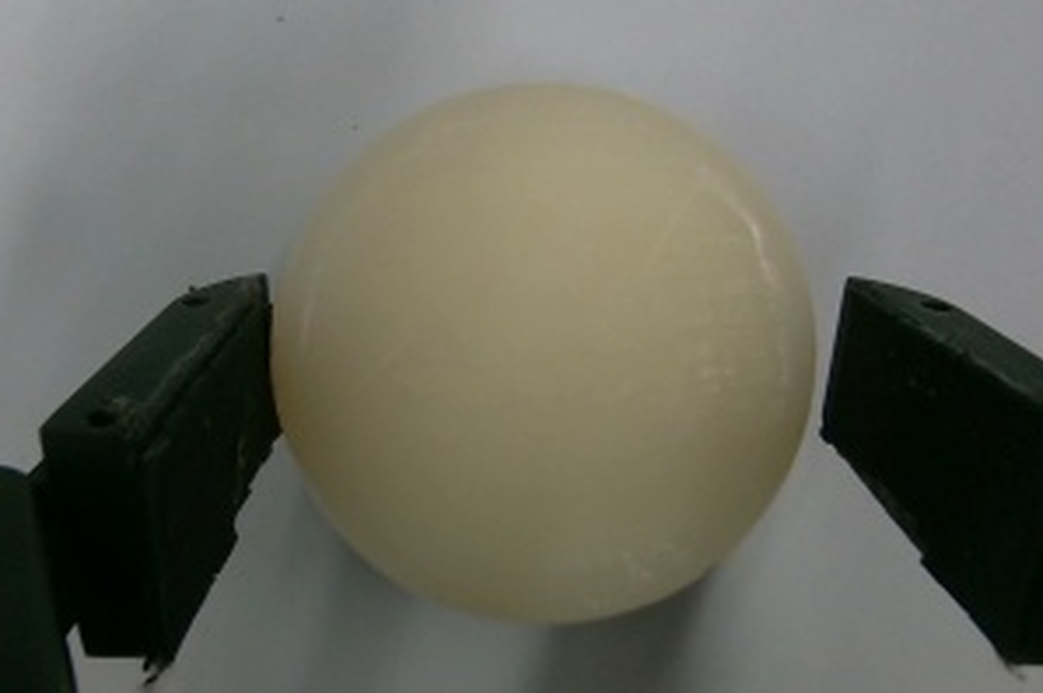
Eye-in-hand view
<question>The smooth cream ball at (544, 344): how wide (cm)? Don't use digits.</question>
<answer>six centimetres</answer>
